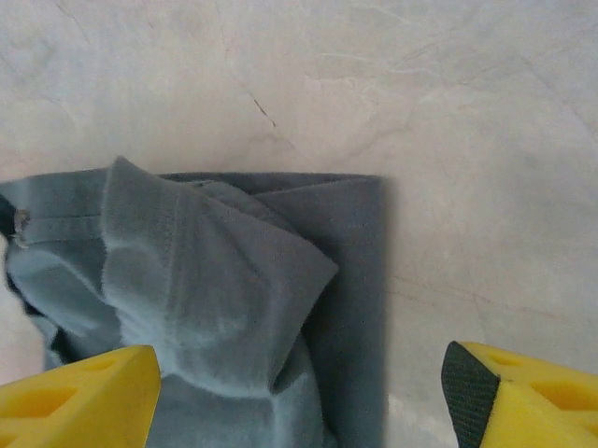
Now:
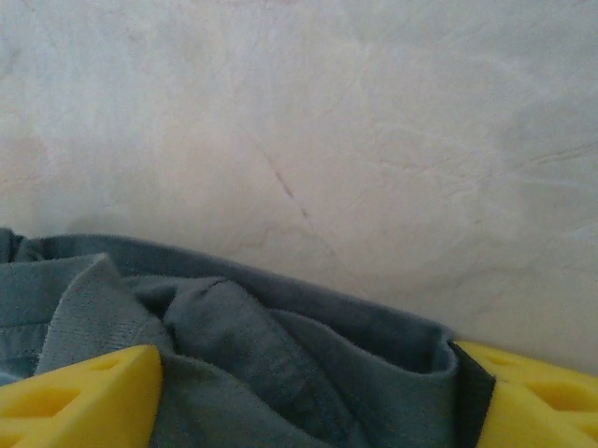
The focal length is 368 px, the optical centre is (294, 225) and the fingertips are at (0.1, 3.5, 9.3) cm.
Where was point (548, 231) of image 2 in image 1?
[413, 100]
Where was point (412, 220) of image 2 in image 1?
[341, 112]
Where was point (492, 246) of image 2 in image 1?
[386, 117]
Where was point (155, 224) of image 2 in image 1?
[166, 157]
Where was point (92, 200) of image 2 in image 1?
[113, 151]
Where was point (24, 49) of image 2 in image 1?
[60, 47]
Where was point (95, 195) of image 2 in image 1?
[117, 147]
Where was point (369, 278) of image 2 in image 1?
[317, 158]
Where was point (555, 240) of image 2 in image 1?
[417, 105]
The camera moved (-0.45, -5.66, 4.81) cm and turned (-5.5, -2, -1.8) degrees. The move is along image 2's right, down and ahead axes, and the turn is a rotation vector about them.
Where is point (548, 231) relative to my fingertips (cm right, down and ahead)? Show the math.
Match in image 1: (413, 100)
Lens distortion: small
Corrected for the turn = (413, 100) rotated by (5.5, 2, 1.8) degrees = (437, 62)
Shift in y = 62 - 231 = -169 px
Pixels from centre = 62 - 225 = -163 px
Depth = (focal length * move down - pixels from centre * move ahead) / shift = (368 * (-5.66) - (-163) * 4.81) / (-169) = (-2082.88 - (-784.03)) / (-169) = -1298.85 / (-169) = 7.7 cm
Right of the camera = (x - centre x) * depth / focal length = (548 - 294) * 7.7 / 368 = 5.3 cm
Down from the camera = (y - centre y) * depth / focal length = (231 - 225) * 7.7 / 368 = 0.1 cm
Offset = (right, down, depth) - fingertips = (5.3, 0.1, 7.7) - (0.1, 3.5, 9.3) = (5.2, -3.4, -1.6) cm
If I closed now, would that point be between the fingertips? no
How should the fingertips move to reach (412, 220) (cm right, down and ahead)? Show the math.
Match in image 1: (341, 112)
Lens distortion: small
Corrected for the turn = (341, 112) rotated by (5.5, 2, 1.8) degrees = (360, 73)
Shift in y = 73 - 220 = -147 px
Pixels from centre = 73 - 225 = -152 px
Depth = (focal length * move down - pixels from centre * move ahead) / shift = (368 * (-5.66) - (-152) * 4.81) / (-147) = (-2082.88 - (-731.12)) / (-147) = -1351.76 / (-147) = 9.2 cm
Right of the camera = (x - centre x) * depth / focal length = (412 - 294) * 9.2 / 368 = 2.9 cm
Down from the camera = (y - centre y) * depth / focal length = (220 - 225) * 9.2 / 368 = -0.1 cm
Offset = (right, down, depth) - fingertips = (2.9, -0.1, 9.2) - (0.1, 3.5, 9.3) = (2.8, -3.6, -0.1) cm
If I closed now, would that point be between the fingertips? no
